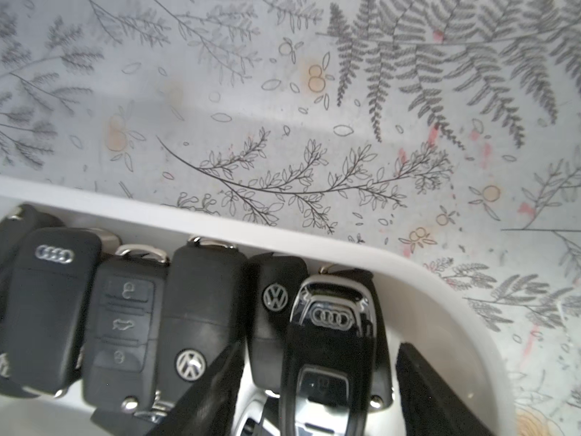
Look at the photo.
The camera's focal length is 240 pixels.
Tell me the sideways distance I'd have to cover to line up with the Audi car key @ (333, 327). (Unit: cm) Right by 0.5 cm.
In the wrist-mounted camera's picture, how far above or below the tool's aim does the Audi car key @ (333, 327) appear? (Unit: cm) Up by 0.4 cm.
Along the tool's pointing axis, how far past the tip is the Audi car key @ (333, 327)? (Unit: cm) 1.0 cm.
